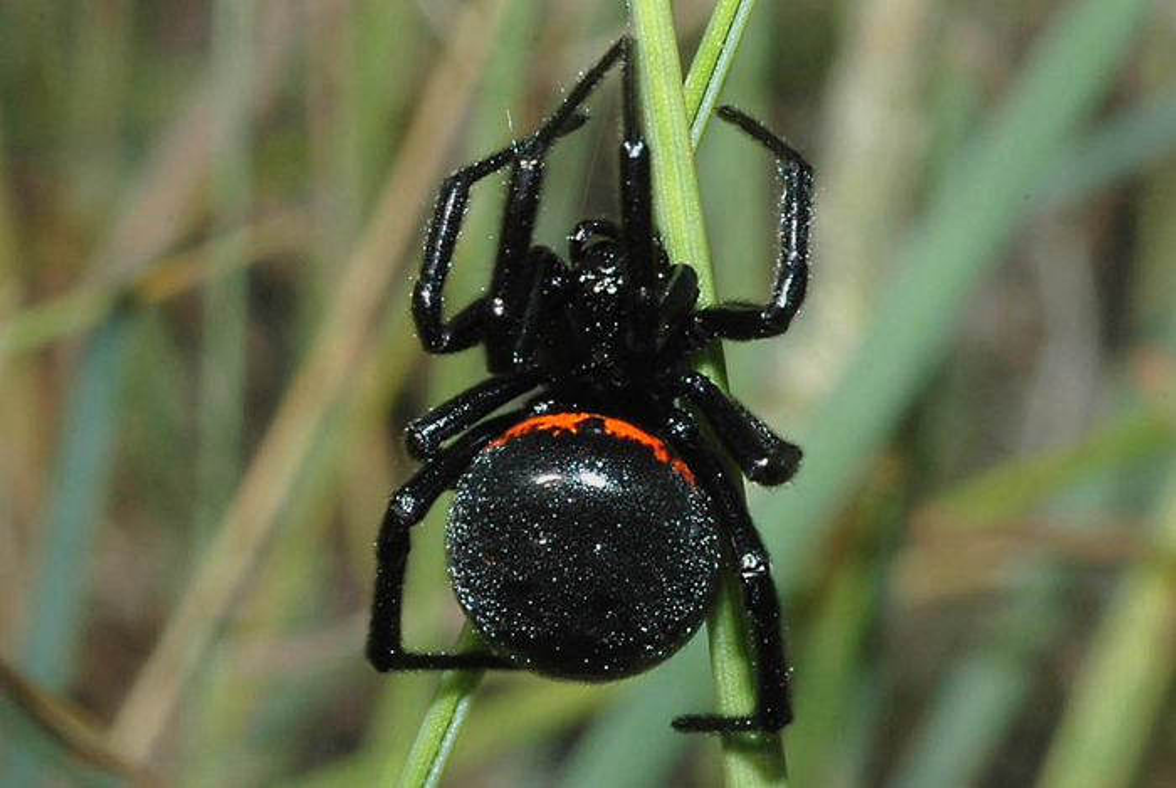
What's the actual width across the black spider at pixel (595, 437)? A rough figure will do.
Answer: approximately 1 centimetre
